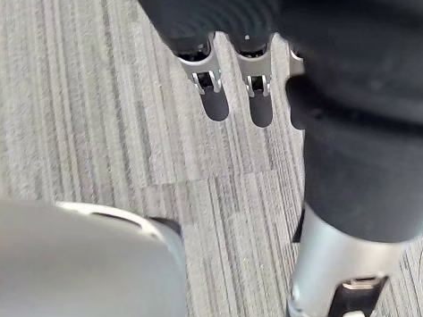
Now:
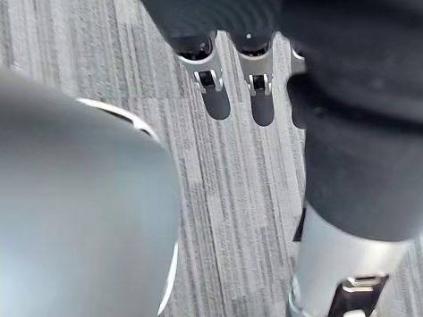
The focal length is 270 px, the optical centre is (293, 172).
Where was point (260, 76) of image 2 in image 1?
on the gripper
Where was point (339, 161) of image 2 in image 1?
on the gripper
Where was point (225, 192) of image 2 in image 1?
hidden
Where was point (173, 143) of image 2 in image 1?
[265, 212]
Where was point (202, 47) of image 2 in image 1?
on the gripper
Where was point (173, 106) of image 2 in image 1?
[262, 179]
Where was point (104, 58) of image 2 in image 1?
[212, 145]
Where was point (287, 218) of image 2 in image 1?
hidden
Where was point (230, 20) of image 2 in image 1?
on the gripper
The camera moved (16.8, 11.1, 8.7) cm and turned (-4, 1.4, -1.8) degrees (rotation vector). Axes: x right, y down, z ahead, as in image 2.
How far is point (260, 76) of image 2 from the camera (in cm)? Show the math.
Same point in image 1: it moves with the camera, so can't triangulate
Estimated depth ≈ 15.7 cm
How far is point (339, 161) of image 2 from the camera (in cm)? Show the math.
Same point in image 1: it moves with the camera, so can't triangulate
Estimated depth ≈ 6.3 cm
